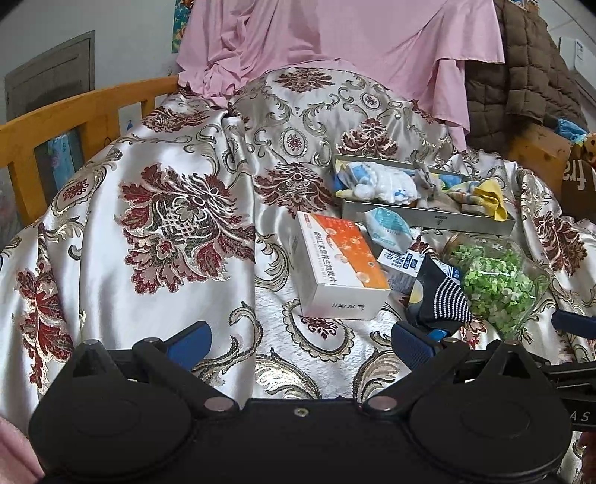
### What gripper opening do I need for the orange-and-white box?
Around 94 mm

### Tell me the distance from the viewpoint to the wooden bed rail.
Around 356 mm

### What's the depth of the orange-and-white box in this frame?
Around 245 mm

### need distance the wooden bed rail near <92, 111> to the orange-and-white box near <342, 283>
Around 530 mm

